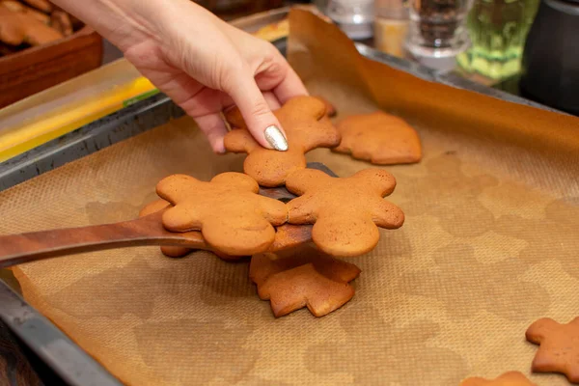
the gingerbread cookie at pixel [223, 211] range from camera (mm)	566
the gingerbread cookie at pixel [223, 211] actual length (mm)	82
